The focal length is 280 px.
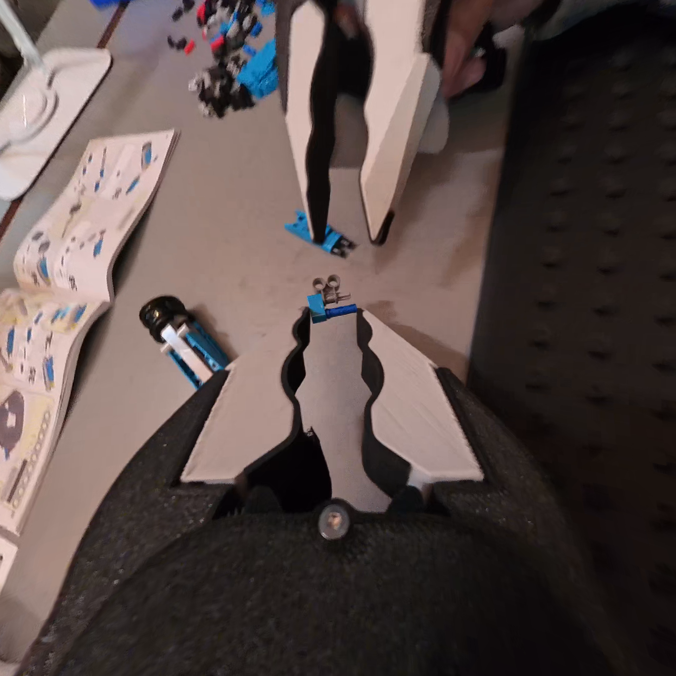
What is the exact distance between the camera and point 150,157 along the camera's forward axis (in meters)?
0.286

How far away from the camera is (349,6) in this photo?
137 millimetres

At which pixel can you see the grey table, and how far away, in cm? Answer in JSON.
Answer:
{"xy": [227, 227], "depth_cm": 23.9}

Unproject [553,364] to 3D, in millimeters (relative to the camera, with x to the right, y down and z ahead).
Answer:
(102, 13, 134)

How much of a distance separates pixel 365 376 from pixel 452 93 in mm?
168

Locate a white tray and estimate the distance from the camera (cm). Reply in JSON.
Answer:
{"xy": [48, 109], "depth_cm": 35.6}

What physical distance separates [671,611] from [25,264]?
0.486 meters

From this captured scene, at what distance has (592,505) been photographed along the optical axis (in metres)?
0.117

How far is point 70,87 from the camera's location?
365 millimetres

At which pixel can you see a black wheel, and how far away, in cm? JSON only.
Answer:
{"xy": [161, 315], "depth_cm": 19.5}

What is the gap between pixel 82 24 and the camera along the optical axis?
41.3cm

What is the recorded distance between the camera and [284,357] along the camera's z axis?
0.098 m

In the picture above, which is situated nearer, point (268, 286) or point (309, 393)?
point (309, 393)

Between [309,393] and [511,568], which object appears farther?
[309,393]

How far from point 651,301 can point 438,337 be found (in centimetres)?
9.4

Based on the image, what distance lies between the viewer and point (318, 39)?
0.414 feet

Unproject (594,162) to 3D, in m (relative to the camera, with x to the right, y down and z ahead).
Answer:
(0.139, -0.095, 0.154)

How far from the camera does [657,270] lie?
0.133m

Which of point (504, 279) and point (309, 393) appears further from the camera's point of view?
point (309, 393)

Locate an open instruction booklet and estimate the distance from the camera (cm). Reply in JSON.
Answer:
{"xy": [92, 219], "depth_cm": 27.3}

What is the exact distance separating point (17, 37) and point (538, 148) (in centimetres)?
59.4
